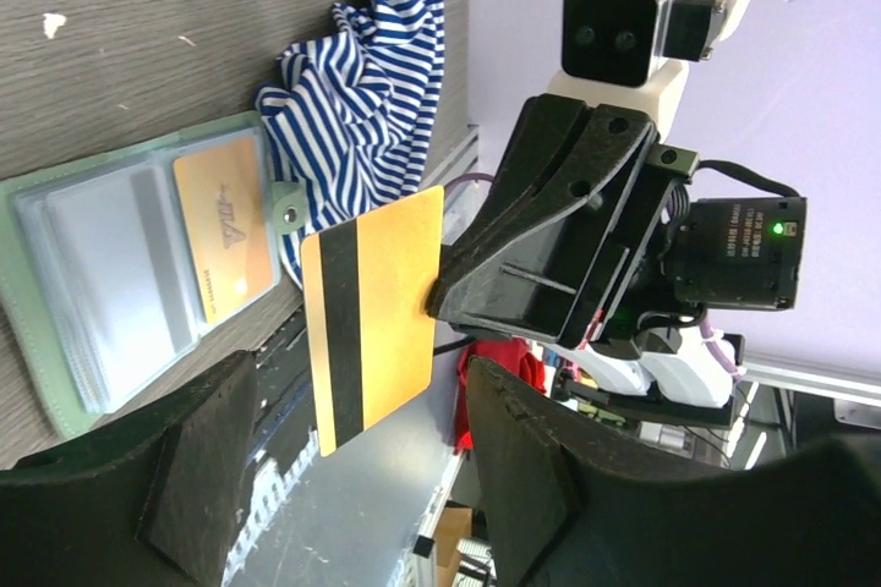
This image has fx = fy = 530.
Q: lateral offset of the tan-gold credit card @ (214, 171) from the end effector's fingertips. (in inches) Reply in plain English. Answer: My estimate is 2.8 inches left.
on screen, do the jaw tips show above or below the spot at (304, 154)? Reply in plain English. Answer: The jaw tips appear below the spot at (304, 154) in the photo.
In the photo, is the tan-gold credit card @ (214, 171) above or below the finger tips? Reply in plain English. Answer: In the photo, the tan-gold credit card @ (214, 171) is above the finger tips.
